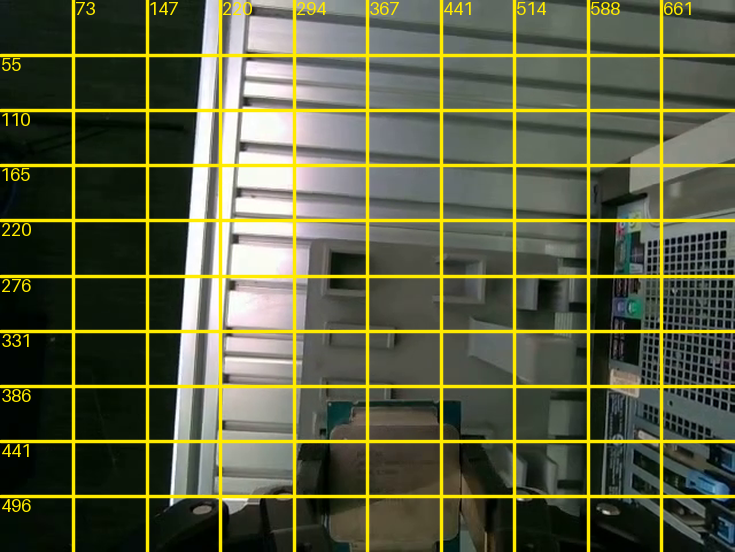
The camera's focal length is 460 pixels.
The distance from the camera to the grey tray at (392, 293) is 39.2 cm.
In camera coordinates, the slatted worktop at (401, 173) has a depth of 40.1 cm.
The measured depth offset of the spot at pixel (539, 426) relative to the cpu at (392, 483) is 25.1 cm.
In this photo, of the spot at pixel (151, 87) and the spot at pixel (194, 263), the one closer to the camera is the spot at pixel (194, 263).
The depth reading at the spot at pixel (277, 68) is 39.6 cm.
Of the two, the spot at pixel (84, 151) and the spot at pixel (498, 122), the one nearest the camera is the spot at pixel (498, 122).
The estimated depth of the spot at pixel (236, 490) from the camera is 38.8 cm.
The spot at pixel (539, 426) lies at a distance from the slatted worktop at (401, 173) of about 25.3 cm.
